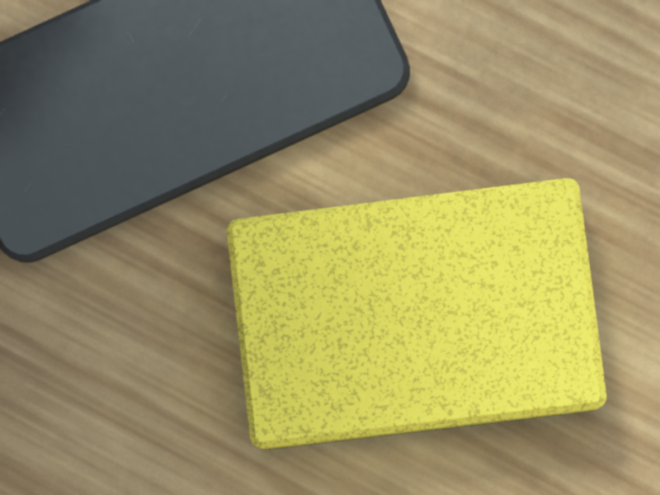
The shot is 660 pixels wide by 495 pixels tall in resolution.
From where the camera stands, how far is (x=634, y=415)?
750mm

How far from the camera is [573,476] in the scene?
74.9 centimetres

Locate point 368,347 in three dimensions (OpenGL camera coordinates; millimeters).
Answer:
(12, -31, -731)

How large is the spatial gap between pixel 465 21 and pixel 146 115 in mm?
107

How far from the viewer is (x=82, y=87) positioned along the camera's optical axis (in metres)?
0.76

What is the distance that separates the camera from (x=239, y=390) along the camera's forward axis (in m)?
0.76

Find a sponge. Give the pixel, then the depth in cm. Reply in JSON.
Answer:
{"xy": [416, 314], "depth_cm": 73.2}

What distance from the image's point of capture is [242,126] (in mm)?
758

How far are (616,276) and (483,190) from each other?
0.06 m

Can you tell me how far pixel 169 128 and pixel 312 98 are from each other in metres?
0.05

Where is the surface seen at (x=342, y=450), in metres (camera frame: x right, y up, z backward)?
(0.004, -0.064, -0.754)

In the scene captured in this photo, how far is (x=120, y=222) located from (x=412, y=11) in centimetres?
11.6

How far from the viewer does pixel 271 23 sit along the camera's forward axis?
761mm

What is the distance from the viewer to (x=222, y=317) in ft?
2.50

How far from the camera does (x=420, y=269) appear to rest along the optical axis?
28.86 inches
